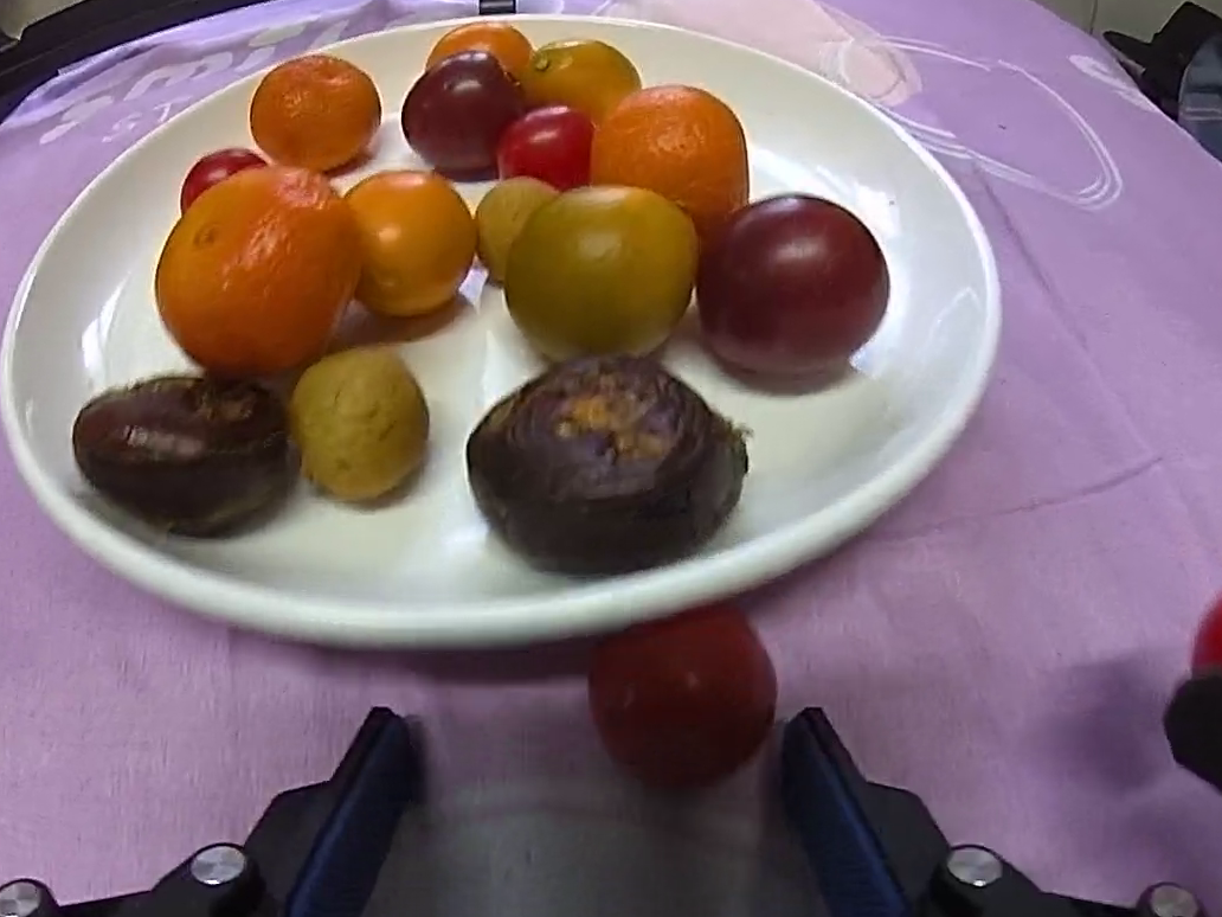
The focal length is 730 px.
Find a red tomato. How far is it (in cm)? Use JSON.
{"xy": [680, 690], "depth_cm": 10.3}
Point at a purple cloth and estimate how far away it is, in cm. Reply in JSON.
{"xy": [1055, 592], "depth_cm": 14.0}
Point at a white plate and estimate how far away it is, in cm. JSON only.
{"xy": [411, 571], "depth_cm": 12.7}
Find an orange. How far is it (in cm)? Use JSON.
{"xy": [259, 267], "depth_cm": 11.2}
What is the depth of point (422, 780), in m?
0.118
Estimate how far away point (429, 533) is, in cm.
13.4
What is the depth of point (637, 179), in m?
0.153
